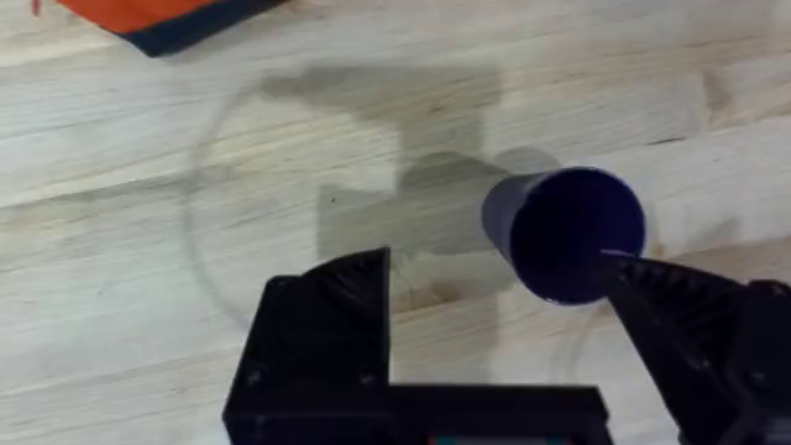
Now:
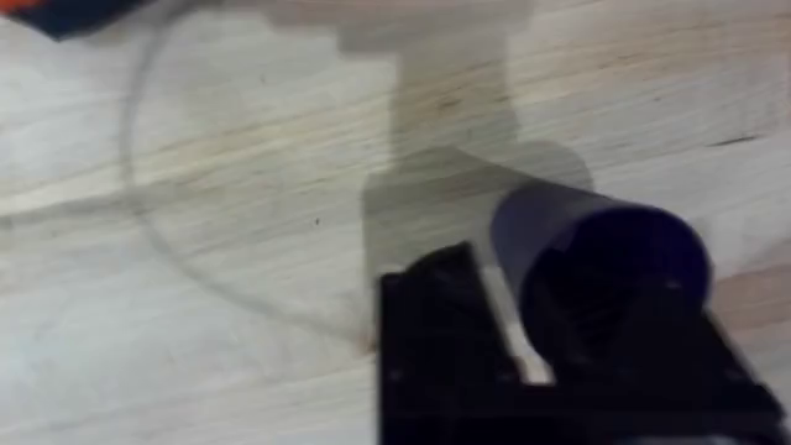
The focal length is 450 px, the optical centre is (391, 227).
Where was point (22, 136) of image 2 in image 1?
[112, 128]
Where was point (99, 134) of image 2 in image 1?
[170, 127]
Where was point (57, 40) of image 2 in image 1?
[152, 56]
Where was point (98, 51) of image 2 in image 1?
[176, 66]
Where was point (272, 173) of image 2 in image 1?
[300, 160]
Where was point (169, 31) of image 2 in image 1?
[230, 52]
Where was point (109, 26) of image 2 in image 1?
[186, 48]
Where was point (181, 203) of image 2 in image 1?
[227, 183]
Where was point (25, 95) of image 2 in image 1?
[118, 98]
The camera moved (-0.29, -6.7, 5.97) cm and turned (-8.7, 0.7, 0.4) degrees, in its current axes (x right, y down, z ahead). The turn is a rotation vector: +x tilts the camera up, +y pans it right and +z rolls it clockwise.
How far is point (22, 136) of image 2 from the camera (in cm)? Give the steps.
Match in image 1: (112, 128)
Lens distortion: small
Without the rotation = (112, 128) rotated by (8.7, -0.7, -0.4) degrees = (90, 54)
Shift in y = 54 - 136 = -82 px
Pixels from centre = 54 - 227 = -173 px
Depth = (focal length * move down - pixels from centre * move ahead) / shift = (450 * (-6.7) - (-173) * 5.97) / (-82) = (-3015 - (-1032.81)) / (-82) = -1982.19 / (-82) = 24.2 cm
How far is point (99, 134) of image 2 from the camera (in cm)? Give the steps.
Match in image 1: (170, 127)
Lens distortion: small
Without the rotation = (170, 127) rotated by (8.7, -0.7, -0.4) degrees = (152, 53)
Shift in y = 53 - 134 = -81 px
Pixels from centre = 53 - 227 = -174 px
Depth = (focal length * move down - pixels from centre * move ahead) / shift = (450 * (-6.7) - (-174) * 5.97) / (-81) = (-3015 - (-1038.78)) / (-81) = -1976.22 / (-81) = 24.4 cm
